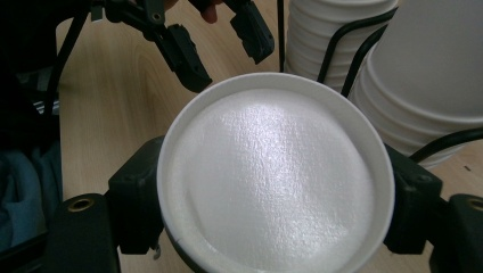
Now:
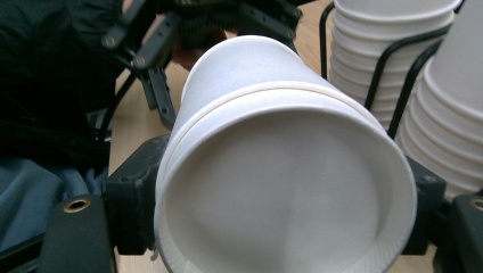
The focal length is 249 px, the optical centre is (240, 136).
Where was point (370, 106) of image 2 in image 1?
[322, 83]
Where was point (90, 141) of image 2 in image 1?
[34, 118]
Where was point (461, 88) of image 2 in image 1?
[394, 79]
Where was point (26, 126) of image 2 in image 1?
out of view
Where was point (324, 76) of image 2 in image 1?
[281, 49]
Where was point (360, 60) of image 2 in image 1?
[314, 39]
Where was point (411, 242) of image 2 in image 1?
on the gripper
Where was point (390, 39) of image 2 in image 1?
[341, 21]
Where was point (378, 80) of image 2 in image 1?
[330, 59]
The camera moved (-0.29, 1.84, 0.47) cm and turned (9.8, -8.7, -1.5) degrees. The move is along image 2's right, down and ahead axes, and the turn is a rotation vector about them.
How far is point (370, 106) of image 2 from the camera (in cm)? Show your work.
Match in image 1: (322, 83)
Lens distortion: small
Corrected for the turn = (322, 83) rotated by (-9.8, 8.7, 1.5) degrees = (365, 127)
Disparity in y = 127 − 106 = 21 px
Pixels from centre = 127 − 136 = -9 px
Depth = (focal length × move down − pixels from centre × move ahead) / disparity = (249 × 1.84 − (-9) × 0.47) / 21 = (458.16 − (-4.23)) / 21 = 462.39 / 21 = 22.0 cm
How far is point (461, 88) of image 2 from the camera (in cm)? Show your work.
Match in image 1: (394, 79)
Lens distortion: small
Corrected for the turn = (394, 79) rotated by (-9.8, 8.7, 1.5) degrees = (448, 124)
Disparity in y = 124 − 88 = 36 px
Pixels from centre = 124 − 136 = -12 px
Depth = (focal length × move down − pixels from centre × move ahead) / disparity = (249 × 1.84 − (-12) × 0.47) / 36 = (458.16 − (-5.64)) / 36 = 463.8 / 36 = 12.9 cm
